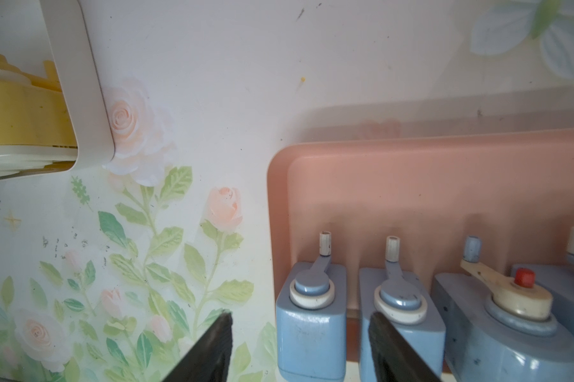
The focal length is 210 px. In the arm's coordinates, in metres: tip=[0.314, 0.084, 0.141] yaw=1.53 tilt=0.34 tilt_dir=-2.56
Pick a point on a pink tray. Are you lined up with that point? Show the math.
Pink tray: pixel (509, 188)
Where the gripper would land: (325, 233)
Error right in the image ≈ 0.152 m
Error up in the image ≈ 0.042 m
Image right, in the arm's axes = (cos(yaw), sin(yaw)) = (cos(1.53), sin(1.53)) = (0.041, 0.999)
Image up, in the arm's axes = (-sin(yaw), cos(yaw)) = (-0.999, 0.041)
Move = error right · image right + error up · image up = 0.152 · (0.041, 0.999) + 0.042 · (-0.999, 0.041) = (-0.036, 0.154) m
Goal = tip + move = (0.314, 0.084) + (-0.036, 0.154) = (0.278, 0.238) m
Distance to move = √((-0.036)² + 0.154²) = 0.158 m
Lined up (within 0.02 m)? 0.158 ≥ 0.02, so no
